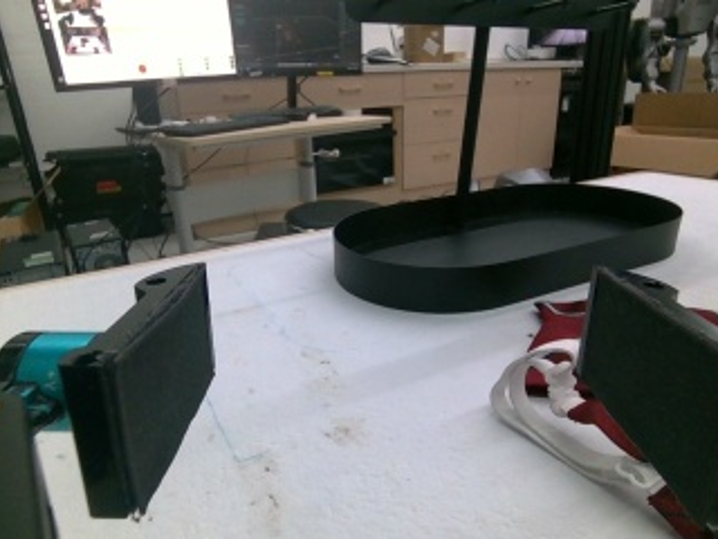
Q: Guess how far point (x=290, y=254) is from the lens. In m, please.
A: 0.4 metres
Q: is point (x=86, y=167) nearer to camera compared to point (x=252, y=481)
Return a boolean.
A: false
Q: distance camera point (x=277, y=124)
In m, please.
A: 1.6 metres
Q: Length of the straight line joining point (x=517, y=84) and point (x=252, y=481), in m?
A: 3.5 metres
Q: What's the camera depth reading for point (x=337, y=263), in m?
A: 0.3 metres
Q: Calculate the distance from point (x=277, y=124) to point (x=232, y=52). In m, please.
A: 0.3 metres
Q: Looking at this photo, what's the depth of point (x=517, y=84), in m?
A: 3.2 metres
